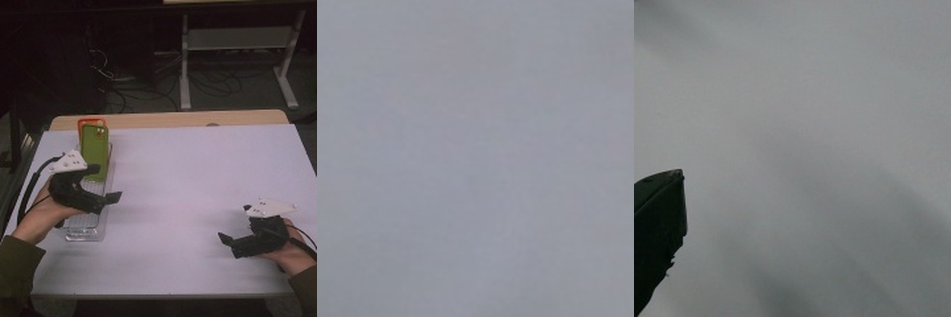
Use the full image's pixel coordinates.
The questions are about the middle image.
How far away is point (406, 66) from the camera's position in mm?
349

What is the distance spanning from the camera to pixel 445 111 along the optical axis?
0.326 meters

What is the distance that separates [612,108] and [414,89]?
0.107 metres

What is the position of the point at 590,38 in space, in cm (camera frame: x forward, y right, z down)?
(38.4, 6.8, -7.2)

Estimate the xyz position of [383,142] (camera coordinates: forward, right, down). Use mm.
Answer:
(305, -46, -8)

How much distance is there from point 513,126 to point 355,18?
0.417ft

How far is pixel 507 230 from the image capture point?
276 millimetres

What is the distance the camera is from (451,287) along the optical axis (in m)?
0.253

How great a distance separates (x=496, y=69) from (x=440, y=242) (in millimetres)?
126

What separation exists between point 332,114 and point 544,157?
0.363ft

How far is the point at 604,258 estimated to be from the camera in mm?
272

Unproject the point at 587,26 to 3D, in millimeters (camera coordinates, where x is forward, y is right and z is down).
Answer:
(392, 68, -81)

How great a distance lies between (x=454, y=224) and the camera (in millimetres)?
275

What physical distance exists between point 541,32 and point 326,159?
16.2 cm

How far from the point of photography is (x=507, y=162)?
0.305 m

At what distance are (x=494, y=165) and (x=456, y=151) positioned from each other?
2.0cm

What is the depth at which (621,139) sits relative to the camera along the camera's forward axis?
32.6 cm

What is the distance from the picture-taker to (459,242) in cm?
26.9
